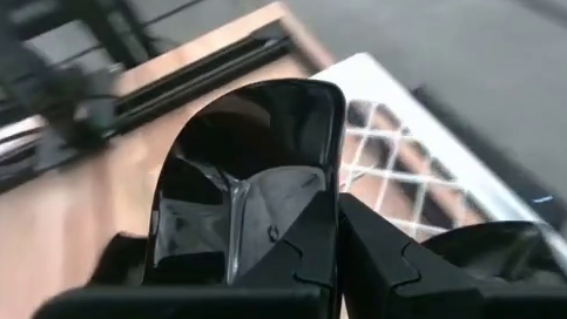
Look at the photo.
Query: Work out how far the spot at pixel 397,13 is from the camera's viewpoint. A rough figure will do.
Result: approx. 1.9 metres
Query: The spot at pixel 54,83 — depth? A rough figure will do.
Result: approx. 0.5 metres
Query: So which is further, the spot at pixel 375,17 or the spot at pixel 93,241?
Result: the spot at pixel 375,17
